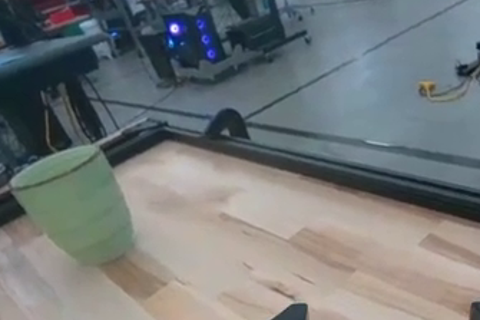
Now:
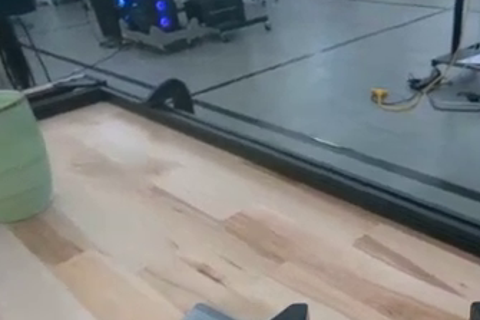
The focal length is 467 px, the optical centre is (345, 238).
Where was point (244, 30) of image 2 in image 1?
[285, 48]
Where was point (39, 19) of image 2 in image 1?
[102, 73]
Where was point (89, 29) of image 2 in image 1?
[146, 73]
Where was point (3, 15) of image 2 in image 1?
[72, 76]
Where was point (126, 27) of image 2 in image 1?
[178, 66]
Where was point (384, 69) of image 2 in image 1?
[429, 60]
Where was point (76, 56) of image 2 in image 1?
[138, 100]
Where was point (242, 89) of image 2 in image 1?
[292, 104]
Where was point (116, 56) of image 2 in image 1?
[173, 94]
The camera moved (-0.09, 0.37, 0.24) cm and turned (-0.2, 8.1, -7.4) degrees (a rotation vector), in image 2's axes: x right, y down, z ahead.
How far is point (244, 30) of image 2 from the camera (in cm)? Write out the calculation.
Same point in image 1: (285, 48)
Lens distortion: small
Without the rotation = (285, 48) rotated by (0.2, -8.1, 7.4) degrees = (242, 31)
Disparity in x = 242 - 244 = -2 px, too small to triangulate
Depth ≈ 481.5 cm
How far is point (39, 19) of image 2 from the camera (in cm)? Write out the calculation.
Same point in image 1: (102, 73)
Lens distortion: small
Without the rotation = (102, 73) rotated by (0.2, -8.1, 7.4) degrees = (37, 20)
Disparity in x = 37 - 39 = -2 px, too small to triangulate
Depth ≈ 527.1 cm
